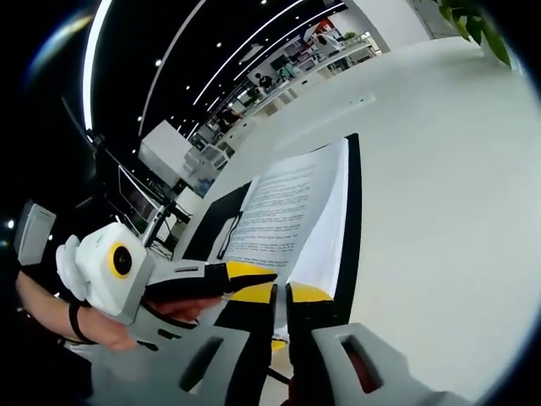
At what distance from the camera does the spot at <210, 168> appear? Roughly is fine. Approximately 3.5 meters.
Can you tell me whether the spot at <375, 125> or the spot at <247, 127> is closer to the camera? The spot at <375, 125>.
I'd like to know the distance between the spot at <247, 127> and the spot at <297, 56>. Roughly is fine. Approximately 3.2 meters.
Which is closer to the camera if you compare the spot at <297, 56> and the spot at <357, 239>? The spot at <357, 239>.
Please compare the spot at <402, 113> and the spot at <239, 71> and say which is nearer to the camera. The spot at <402, 113>.
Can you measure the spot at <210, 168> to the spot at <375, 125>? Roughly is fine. Approximately 3.7 meters.
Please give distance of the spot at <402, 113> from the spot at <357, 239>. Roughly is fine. Approximately 0.2 meters.
